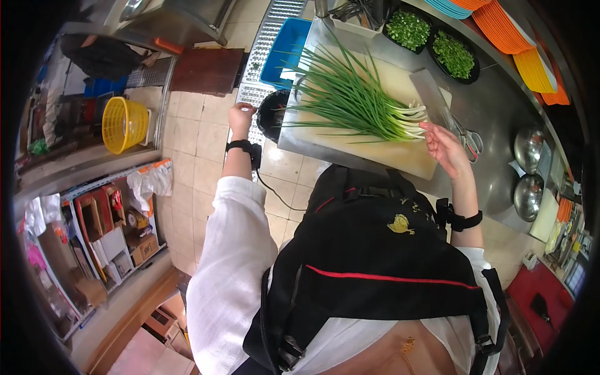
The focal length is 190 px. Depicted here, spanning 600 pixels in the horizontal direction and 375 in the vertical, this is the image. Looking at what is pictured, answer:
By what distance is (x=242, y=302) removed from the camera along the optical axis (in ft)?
0.47

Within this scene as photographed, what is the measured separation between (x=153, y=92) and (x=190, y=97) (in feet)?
1.84

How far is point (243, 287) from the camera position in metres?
0.16

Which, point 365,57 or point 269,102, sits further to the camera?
point 269,102

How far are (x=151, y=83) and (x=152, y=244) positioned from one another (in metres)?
1.62

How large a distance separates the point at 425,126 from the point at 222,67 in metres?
1.46

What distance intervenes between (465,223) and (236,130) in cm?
56.9

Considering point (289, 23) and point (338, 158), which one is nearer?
point (338, 158)

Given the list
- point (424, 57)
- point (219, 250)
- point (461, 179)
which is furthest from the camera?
point (424, 57)

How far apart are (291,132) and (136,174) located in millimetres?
1320

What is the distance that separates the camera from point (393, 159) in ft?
1.61

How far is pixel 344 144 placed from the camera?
51.1 cm

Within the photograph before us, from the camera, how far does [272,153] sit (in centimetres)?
136.5

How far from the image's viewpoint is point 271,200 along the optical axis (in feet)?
4.73

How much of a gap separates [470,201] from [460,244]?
0.308 feet

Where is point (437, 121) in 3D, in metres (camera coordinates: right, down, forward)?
(0.392, -0.196, 0.439)

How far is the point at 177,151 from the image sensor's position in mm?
1385

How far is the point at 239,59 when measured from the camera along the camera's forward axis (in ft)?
3.73

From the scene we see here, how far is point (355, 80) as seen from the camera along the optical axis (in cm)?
40.2

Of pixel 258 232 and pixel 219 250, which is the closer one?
pixel 219 250

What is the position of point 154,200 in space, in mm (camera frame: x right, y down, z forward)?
(-1561, 139, 1528)

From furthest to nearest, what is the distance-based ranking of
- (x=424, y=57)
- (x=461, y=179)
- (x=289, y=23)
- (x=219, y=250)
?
(x=289, y=23) > (x=424, y=57) > (x=461, y=179) > (x=219, y=250)

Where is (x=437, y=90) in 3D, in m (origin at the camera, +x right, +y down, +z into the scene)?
(0.391, -0.288, 0.409)
